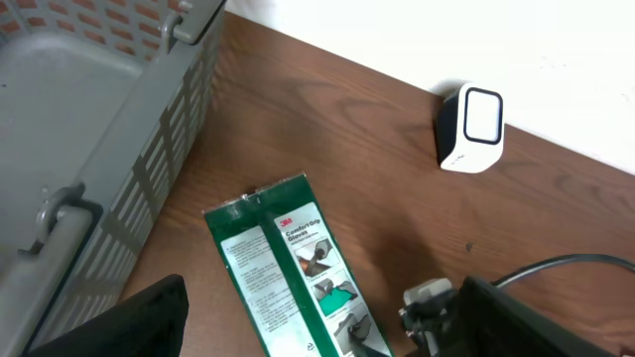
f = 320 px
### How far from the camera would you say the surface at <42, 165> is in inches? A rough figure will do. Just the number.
14

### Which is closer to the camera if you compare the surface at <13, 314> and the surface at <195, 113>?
surface at <13, 314>

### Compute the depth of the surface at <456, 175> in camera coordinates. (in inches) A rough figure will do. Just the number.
21

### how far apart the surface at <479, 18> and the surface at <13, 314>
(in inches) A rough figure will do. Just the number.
22

